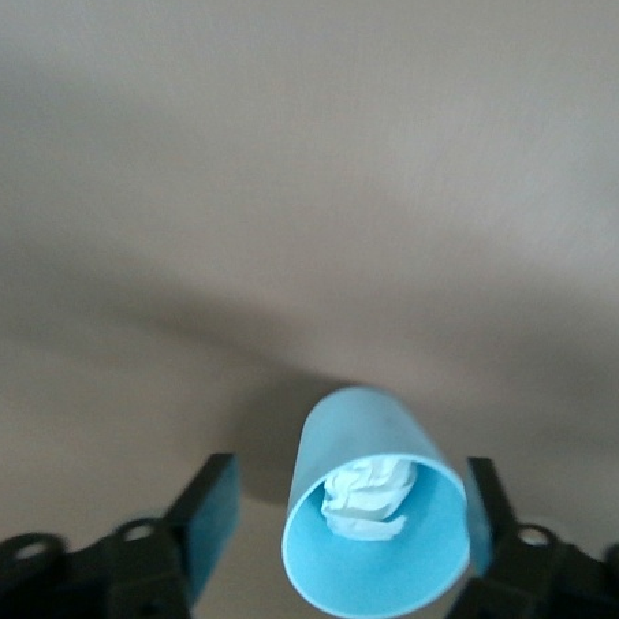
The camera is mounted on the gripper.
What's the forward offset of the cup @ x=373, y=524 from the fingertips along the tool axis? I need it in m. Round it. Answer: 0.06 m.
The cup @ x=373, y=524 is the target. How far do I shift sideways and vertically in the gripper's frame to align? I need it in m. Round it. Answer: 0.01 m right and 0.04 m down.
